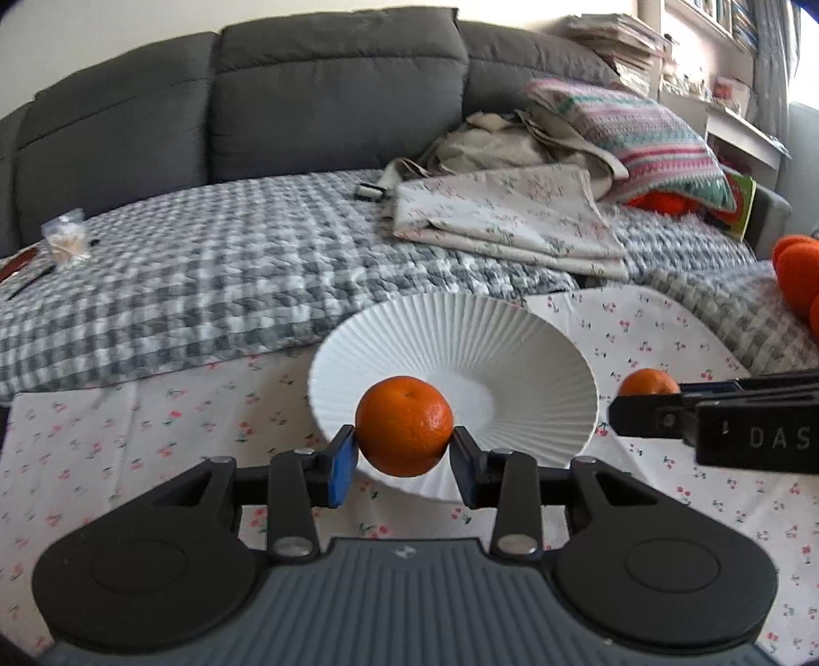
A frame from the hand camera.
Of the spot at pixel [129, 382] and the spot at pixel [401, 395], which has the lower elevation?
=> the spot at pixel [129, 382]
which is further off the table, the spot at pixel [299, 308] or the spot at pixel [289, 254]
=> the spot at pixel [289, 254]
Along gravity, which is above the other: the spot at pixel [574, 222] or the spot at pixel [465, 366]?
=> the spot at pixel [574, 222]
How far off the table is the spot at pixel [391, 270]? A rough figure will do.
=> about 4 centimetres
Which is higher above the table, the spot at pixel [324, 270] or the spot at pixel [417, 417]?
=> the spot at pixel [417, 417]
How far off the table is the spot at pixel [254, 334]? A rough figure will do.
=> about 2 centimetres
